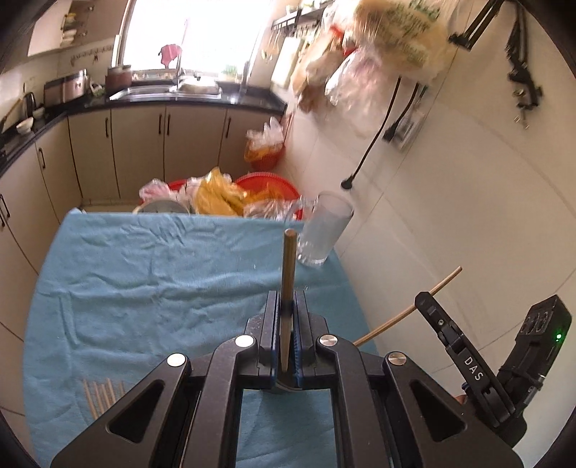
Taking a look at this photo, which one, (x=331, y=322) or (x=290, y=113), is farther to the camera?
(x=290, y=113)

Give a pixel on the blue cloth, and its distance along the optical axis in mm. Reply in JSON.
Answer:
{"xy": [151, 274], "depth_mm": 356}

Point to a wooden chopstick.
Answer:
(289, 259)

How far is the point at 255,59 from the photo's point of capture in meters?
1.23

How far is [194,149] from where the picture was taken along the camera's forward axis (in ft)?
3.98

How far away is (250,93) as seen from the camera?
1360 millimetres

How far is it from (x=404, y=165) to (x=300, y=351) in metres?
0.53

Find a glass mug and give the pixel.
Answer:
[324,230]

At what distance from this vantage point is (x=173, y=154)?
3.891 feet

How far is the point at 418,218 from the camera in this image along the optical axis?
1.436 ft

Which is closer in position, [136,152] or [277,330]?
[277,330]

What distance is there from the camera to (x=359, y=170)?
0.62m

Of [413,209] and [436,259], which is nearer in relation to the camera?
[436,259]

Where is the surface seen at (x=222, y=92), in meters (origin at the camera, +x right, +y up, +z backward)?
(-0.429, 0.996, -1.209)

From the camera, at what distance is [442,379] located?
1.053 ft

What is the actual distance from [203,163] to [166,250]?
1.08 m

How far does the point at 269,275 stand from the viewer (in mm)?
440

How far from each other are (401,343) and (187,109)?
1.43 m

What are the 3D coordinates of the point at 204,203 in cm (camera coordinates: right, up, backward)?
(-29.0, 13.0, -74.0)

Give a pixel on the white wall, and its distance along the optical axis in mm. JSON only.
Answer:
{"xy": [450, 216], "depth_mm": 357}

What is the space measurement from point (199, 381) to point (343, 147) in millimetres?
756
